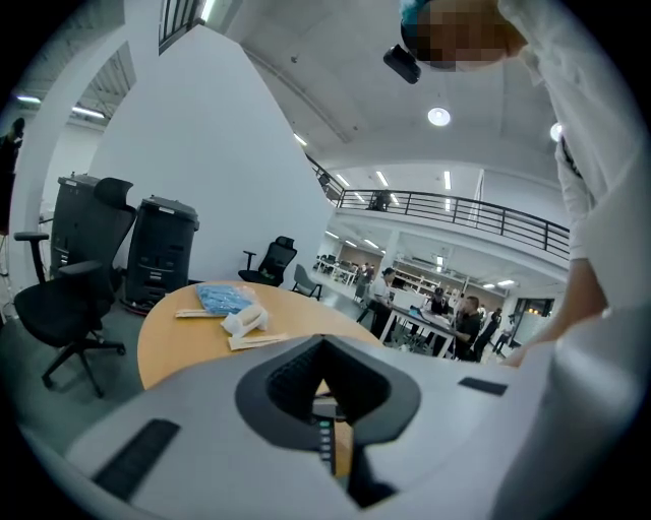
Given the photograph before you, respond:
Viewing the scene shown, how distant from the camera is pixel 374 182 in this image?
6.640m

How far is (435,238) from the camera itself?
3222mm

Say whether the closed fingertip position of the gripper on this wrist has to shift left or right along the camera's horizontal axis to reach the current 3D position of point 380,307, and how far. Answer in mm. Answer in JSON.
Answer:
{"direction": "right", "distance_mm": 843}

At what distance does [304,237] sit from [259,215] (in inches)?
39.64

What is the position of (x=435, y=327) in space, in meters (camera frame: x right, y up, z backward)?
(1.137, -0.697, -1.302)

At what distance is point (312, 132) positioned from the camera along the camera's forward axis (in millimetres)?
4971

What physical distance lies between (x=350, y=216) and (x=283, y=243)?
2982 mm

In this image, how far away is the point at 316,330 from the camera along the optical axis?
0.622m

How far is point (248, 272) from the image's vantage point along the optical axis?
1.979 metres

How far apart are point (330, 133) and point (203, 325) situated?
668.6cm

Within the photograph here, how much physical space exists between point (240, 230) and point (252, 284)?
55.64 inches

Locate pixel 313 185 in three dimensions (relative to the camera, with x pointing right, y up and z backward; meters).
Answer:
(-0.208, 1.380, -2.656)

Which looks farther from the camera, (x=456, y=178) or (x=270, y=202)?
(x=456, y=178)

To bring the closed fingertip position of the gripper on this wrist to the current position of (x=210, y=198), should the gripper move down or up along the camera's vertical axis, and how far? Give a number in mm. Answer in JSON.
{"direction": "up", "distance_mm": 799}

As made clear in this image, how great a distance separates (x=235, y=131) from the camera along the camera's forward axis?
1429 millimetres

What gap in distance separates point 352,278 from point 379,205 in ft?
10.389

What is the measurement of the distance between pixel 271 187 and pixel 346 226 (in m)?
3.925

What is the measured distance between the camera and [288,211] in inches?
96.20

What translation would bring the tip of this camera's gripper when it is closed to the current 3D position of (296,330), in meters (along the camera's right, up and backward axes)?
(-0.120, -0.224, -0.454)

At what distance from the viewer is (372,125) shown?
3906mm

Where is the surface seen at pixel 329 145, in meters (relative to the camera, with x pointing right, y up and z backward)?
(0.164, 4.733, -5.474)

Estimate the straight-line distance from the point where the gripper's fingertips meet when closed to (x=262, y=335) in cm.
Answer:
44.0

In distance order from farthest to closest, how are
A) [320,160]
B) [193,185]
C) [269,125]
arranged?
[320,160]
[269,125]
[193,185]

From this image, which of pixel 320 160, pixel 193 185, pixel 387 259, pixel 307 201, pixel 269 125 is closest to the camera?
pixel 193 185

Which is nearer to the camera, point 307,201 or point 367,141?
point 307,201

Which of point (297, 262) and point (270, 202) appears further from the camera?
point (297, 262)

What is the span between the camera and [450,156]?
3.124 m
